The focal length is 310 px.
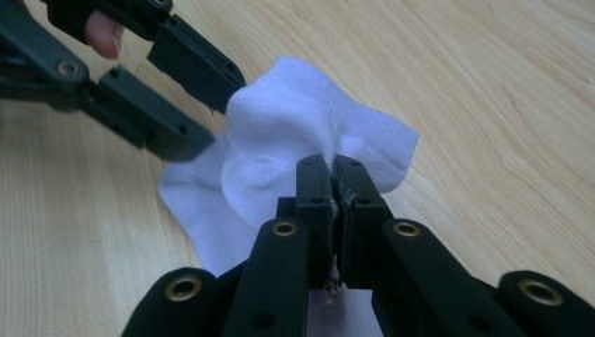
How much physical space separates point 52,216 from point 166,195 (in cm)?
6.3

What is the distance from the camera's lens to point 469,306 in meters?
0.05

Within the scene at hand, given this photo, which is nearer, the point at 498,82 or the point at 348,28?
the point at 498,82

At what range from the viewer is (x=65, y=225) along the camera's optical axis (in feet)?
0.53

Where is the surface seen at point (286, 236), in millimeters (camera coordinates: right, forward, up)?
(-2, 69, -15)

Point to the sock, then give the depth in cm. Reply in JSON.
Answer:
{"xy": [295, 141], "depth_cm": 10.1}

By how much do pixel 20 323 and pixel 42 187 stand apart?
0.232 feet

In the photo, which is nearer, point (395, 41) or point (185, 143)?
point (185, 143)

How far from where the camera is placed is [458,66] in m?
0.22

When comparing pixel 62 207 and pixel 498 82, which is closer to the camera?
pixel 62 207

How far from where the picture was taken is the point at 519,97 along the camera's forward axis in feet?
0.68

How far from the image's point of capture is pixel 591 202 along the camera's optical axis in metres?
0.17

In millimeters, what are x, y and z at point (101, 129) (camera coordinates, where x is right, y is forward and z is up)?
(-123, 191, 25)

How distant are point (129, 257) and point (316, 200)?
0.406ft

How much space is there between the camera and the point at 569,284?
150 mm

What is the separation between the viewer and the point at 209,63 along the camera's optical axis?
12.1 centimetres

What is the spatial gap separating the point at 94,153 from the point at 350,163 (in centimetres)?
16.4

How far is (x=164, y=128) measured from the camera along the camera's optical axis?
105 millimetres
